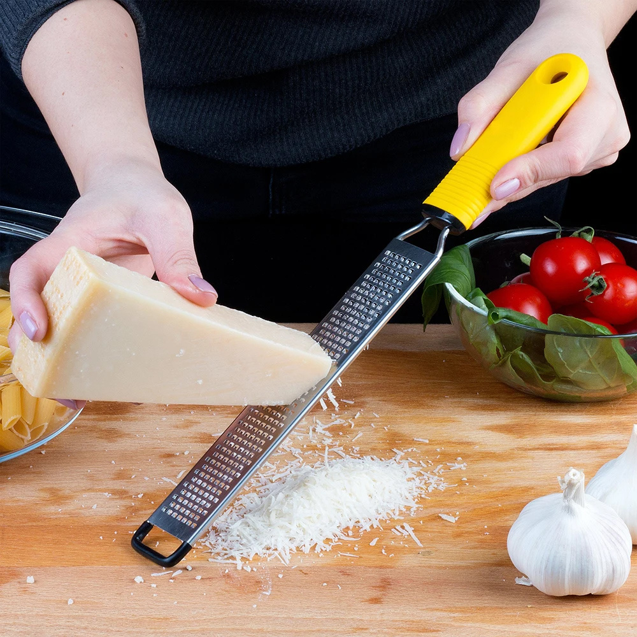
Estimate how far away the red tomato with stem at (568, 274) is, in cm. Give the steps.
Endpoints: (529, 265), (601, 265)
True size ≈ 3.7 cm
Size in pixels = 601 - 529 = 72 px
Focal length ≈ 1850 px
Distance from the camera = focal length * true size / size in pixels = 1850 * 3.7 / 72 = 95.1 cm
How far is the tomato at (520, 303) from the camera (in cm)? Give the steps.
Endpoints: (487, 294), (549, 315)
True size ≈ 3.4 cm
Size in pixels = sqrt((549 - 487)^2 + (315 - 294)^2) = 65 px
Distance from the camera = focal length * true size / size in pixels = 1850 * 3.4 / 65 = 96.8 cm
